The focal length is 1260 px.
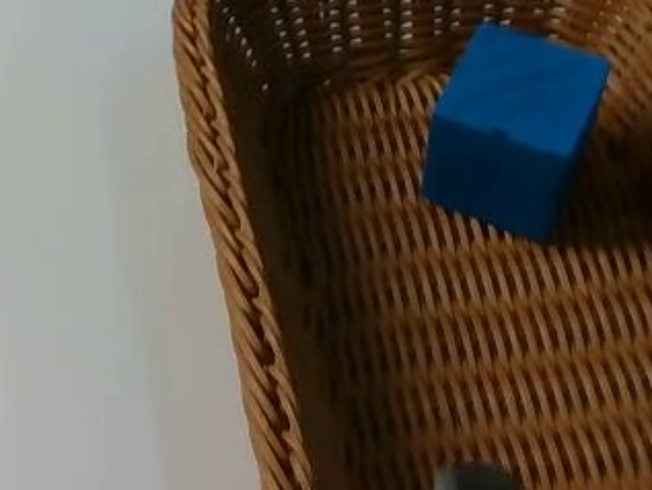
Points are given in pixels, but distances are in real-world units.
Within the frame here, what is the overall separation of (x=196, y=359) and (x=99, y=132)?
0.122 metres

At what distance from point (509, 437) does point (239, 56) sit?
18.3 centimetres

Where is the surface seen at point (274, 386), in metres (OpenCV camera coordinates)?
(-0.016, 0.043, 0.387)

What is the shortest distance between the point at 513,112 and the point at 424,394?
0.104m

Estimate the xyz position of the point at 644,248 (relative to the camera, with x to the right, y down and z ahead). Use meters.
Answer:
(0.118, 0.001, 0.485)

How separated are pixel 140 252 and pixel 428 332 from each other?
11.7cm

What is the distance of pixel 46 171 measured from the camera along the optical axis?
1.696 ft

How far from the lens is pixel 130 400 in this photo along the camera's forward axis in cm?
45.4

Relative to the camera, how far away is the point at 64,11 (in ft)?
1.885

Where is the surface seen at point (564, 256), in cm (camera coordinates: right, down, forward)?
(8.8, 0.4, 48.3)

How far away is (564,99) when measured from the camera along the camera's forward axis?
0.454 meters

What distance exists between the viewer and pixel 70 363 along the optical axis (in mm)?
463

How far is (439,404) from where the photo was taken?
1.461 feet

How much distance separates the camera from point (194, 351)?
0.466m

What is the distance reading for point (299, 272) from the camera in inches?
18.62

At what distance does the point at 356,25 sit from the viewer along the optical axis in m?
0.524

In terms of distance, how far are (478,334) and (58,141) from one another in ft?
0.640

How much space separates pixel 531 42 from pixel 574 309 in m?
0.099
